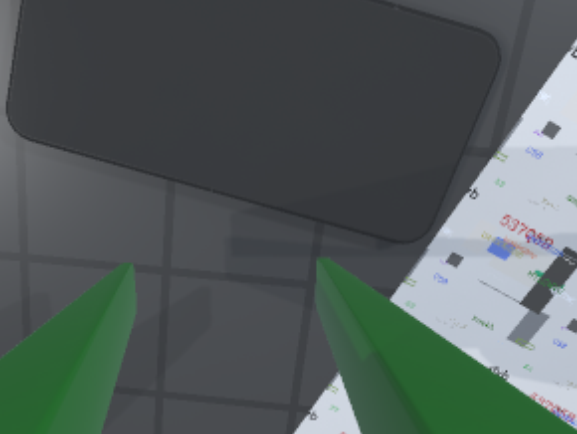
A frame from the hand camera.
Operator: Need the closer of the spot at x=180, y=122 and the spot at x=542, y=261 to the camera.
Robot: spot at x=180, y=122
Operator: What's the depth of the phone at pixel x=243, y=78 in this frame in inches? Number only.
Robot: 6.6
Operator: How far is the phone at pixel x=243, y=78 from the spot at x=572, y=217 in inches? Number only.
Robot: 4.7
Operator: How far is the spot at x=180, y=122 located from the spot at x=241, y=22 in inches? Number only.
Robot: 1.4
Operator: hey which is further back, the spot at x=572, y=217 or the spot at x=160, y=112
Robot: spot at x=572, y=217
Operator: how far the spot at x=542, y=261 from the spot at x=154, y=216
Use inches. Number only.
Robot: 5.4
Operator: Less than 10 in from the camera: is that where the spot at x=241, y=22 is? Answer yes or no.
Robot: Yes.
